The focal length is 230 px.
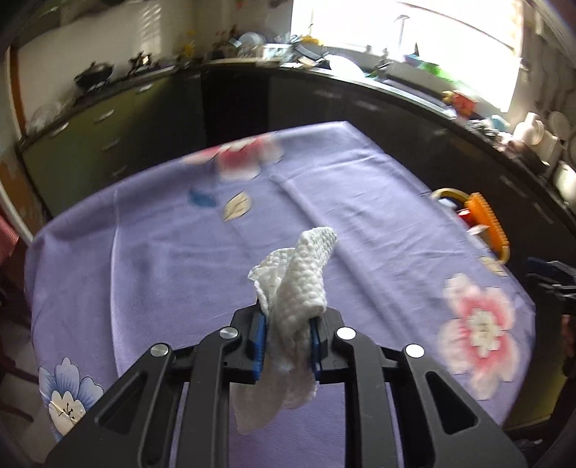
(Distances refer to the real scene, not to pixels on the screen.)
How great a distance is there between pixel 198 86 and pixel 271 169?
1379mm

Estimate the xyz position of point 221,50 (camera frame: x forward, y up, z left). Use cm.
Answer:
(117.8, 133.5, 47.5)

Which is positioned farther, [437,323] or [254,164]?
[254,164]

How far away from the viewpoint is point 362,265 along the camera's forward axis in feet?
0.78

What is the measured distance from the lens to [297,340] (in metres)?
0.09

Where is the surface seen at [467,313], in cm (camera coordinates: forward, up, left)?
(19.6, -9.6, -21.9)

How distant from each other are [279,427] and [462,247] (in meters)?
0.33

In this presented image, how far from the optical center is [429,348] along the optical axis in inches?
6.79

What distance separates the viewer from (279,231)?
0.26m

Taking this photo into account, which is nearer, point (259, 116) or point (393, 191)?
point (393, 191)

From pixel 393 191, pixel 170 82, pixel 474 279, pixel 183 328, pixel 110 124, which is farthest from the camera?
pixel 170 82

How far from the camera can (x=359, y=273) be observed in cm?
23.0

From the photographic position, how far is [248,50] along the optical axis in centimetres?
108.9

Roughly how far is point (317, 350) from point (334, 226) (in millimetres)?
215

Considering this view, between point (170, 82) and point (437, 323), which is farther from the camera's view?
point (170, 82)

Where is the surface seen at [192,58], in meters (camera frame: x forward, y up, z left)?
(1.449, 1.605, 0.864)

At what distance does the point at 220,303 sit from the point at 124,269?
127 millimetres

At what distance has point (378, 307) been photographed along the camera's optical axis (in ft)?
0.67

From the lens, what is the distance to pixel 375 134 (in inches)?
30.68

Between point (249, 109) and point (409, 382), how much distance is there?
51.25 inches

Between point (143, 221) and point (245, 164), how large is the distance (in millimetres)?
178

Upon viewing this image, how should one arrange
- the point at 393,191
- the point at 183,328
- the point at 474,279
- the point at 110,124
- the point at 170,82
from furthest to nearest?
the point at 170,82 → the point at 110,124 → the point at 393,191 → the point at 474,279 → the point at 183,328

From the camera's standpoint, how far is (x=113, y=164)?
119.5 cm
